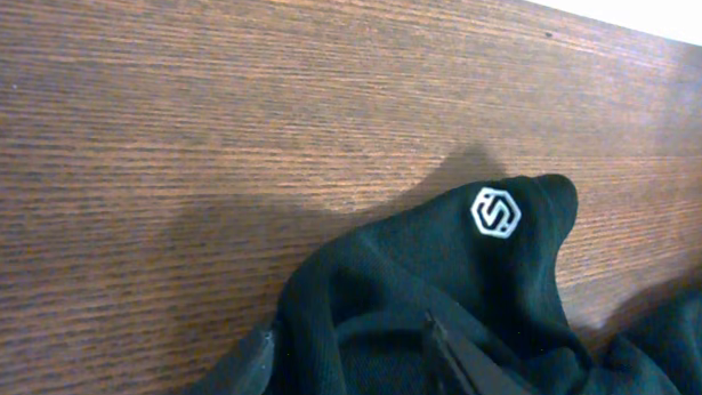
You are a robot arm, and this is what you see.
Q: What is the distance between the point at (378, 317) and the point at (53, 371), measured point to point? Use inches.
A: 3.3
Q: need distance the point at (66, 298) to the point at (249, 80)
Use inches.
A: 3.2
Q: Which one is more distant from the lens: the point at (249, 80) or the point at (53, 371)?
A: point at (249, 80)
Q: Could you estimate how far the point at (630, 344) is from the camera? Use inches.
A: 6.4
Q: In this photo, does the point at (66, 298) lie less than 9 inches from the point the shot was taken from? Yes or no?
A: Yes.
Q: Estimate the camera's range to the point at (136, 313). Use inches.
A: 3.9
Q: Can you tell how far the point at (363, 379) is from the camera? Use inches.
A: 4.2
